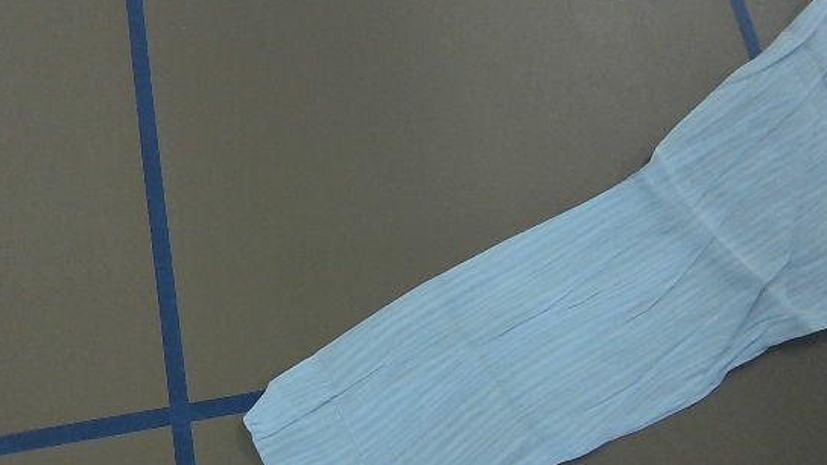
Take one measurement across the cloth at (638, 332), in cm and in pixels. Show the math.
Actual size ≈ 13.2 cm
Endpoints: (557, 218), (689, 403)
Size in pixels = √((689 - 557)² + (403 - 218)²) = 227 px
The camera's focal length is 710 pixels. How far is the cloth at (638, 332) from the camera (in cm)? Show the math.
Distance from the camera = focal length × actual size / size in pixels = 710 × 13.2 / 227 = 41.3 cm
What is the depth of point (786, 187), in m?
0.453
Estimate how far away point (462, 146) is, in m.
0.440
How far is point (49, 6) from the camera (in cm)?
43.8
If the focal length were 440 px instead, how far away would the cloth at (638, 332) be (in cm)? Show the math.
Distance from the camera = focal length × actual size / size in pixels = 440 × 13.2 / 227 = 25.6 cm
